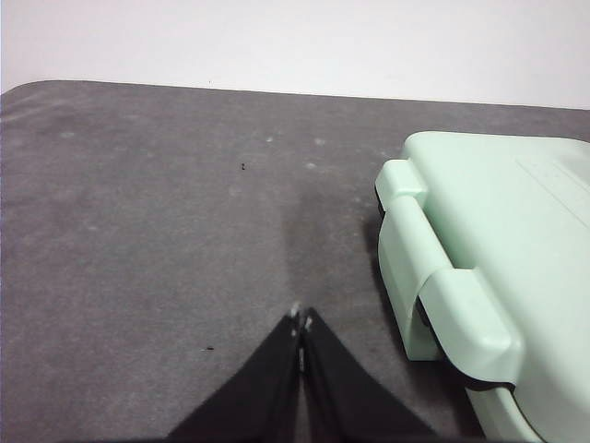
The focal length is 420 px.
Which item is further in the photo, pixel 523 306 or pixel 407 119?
pixel 407 119

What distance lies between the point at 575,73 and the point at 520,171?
56.9 centimetres

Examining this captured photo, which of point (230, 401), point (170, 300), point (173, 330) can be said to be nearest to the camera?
point (230, 401)

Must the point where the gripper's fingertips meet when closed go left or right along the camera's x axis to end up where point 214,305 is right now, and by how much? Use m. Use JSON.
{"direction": "left", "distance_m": 0.061}

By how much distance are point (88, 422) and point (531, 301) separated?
0.219 meters

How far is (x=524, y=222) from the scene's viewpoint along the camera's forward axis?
22.9 centimetres

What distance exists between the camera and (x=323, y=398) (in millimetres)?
82

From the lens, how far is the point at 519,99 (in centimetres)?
72.6

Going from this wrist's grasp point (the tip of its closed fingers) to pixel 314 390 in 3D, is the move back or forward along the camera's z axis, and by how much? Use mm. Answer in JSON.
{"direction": "back", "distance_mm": 27}

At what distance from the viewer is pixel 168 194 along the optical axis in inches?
15.71

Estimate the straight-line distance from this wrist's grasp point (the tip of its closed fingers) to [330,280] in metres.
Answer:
0.192

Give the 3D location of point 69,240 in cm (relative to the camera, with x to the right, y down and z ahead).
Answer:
(-18.3, 1.5, 33.1)

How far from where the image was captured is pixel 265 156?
19.14 inches

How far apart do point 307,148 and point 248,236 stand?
0.648ft

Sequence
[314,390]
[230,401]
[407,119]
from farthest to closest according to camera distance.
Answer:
[407,119], [314,390], [230,401]

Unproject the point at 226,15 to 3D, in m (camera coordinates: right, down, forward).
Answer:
(-0.113, -0.307, 0.626)

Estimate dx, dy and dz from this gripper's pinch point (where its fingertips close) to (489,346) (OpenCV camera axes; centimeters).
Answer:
(7.5, 2.1, 4.8)

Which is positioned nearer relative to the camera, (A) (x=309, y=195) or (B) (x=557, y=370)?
(B) (x=557, y=370)

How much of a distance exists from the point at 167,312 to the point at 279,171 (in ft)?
0.734

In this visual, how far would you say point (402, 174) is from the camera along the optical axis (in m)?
0.290

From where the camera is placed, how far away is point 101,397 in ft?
0.736

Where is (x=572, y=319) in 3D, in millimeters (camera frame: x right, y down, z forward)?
(110, 40, 171)

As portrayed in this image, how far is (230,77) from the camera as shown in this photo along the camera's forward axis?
2.219ft

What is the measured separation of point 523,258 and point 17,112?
0.608 meters

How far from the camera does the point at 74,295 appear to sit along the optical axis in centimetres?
28.3

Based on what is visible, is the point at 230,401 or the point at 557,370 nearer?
the point at 230,401

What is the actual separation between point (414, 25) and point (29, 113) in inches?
22.12
